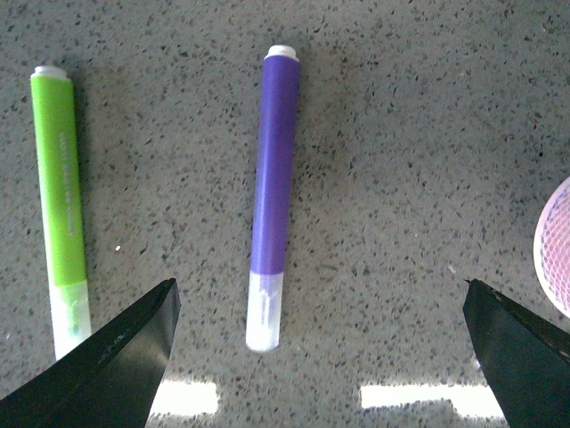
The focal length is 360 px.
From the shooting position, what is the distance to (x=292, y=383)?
17.2cm

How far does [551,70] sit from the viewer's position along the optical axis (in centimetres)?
15.7

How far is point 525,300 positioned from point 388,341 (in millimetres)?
66

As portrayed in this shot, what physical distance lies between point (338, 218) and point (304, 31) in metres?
0.086

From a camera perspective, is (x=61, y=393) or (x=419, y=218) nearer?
(x=61, y=393)

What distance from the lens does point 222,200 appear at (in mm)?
166

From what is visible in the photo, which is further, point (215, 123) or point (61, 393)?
point (215, 123)

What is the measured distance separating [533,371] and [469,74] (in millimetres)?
132

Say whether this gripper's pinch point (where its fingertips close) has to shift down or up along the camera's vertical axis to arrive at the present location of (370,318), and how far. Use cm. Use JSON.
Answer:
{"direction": "down", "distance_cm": 2.6}

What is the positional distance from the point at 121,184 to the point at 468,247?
16.5 centimetres

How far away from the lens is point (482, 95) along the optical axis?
15.9cm

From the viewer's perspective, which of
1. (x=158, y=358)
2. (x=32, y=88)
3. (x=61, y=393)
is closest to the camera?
(x=61, y=393)

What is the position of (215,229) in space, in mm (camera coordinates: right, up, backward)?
(-33, -5, -167)

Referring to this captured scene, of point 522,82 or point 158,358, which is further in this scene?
point 522,82

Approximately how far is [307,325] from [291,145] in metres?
0.085

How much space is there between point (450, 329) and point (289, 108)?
0.127 meters

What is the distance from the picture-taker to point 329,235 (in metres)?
0.166

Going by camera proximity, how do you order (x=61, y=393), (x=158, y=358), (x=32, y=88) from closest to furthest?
(x=61, y=393) < (x=158, y=358) < (x=32, y=88)

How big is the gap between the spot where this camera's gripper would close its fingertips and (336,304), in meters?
0.071

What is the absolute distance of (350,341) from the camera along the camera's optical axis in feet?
0.556

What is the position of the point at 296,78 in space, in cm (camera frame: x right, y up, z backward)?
(0.5, 6.1, -15.4)

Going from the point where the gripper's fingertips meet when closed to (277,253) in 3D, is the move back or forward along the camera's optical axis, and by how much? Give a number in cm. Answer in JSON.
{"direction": "forward", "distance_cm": 5.7}

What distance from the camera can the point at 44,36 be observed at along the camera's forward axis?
0.538ft

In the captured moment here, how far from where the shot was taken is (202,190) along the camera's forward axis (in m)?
0.166

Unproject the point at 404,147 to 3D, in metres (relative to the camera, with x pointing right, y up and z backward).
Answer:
(0.055, 0.033, -0.162)

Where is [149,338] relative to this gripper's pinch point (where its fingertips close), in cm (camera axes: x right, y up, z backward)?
(-4.0, -0.6, 1.9)

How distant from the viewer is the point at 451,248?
0.164 m
